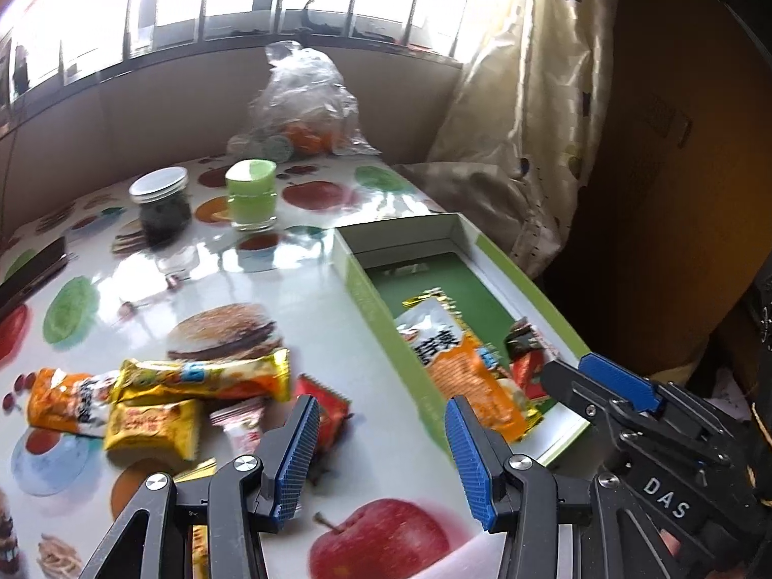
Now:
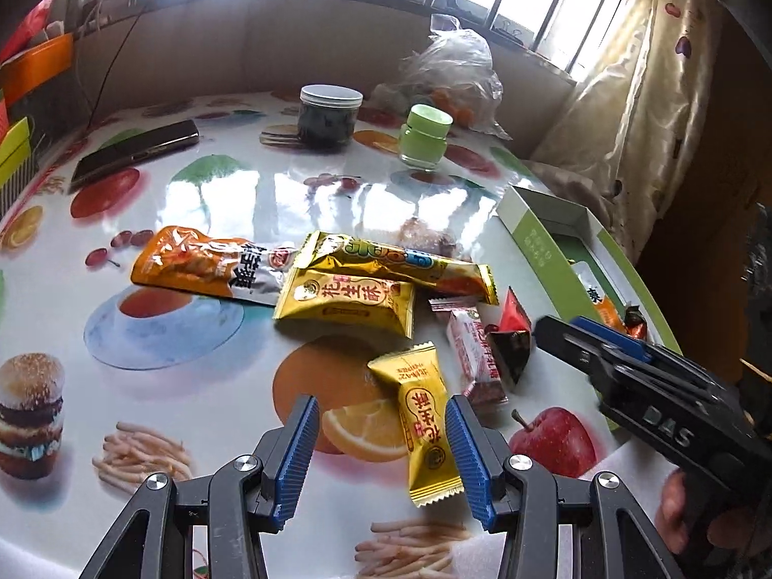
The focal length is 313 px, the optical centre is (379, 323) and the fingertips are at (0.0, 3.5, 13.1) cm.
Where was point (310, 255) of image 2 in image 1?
[120, 387]
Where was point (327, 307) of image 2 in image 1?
[126, 440]
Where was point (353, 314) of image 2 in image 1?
[147, 443]
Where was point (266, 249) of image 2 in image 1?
[97, 383]
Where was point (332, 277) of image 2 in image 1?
[127, 411]
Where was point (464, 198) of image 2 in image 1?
[301, 253]
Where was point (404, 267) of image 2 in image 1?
[183, 386]
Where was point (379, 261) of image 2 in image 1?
[163, 384]
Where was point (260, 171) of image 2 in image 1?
[106, 288]
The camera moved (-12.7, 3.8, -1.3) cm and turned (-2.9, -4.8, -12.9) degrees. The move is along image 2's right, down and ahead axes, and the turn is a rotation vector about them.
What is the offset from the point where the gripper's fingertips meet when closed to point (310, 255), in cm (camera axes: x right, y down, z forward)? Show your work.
In image 1: (120, 387)
Lens distortion: too large to triangulate
Estimated depth ≈ 18.5 cm
Right of the camera ≈ -4.2 cm
Down from the camera ≈ -4.2 cm
Offset = (right, down, depth) − fingertips = (-4.2, -4.2, 18.5) − (0.0, 3.5, 13.1) = (-4.2, -7.7, 5.4) cm
If I closed now, would that point be between the fingertips? no
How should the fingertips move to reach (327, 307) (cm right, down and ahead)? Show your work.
In image 1: (126, 440)
Lens distortion: too large to triangulate
Estimated depth ≈ 16.4 cm
Right of the camera = (x − centre x) × depth ÷ focal length = (327 − 379) × 16.4 ÷ 313 = -2.7 cm
Down from the camera = (y − centre y) × depth ÷ focal length = (307 − 323) × 16.4 ÷ 313 = -0.8 cm
Offset = (right, down, depth) − fingertips = (-2.7, -0.8, 16.4) − (0.0, 3.5, 13.1) = (-2.7, -4.3, 3.3) cm
If I closed now, would that point be between the fingertips? no
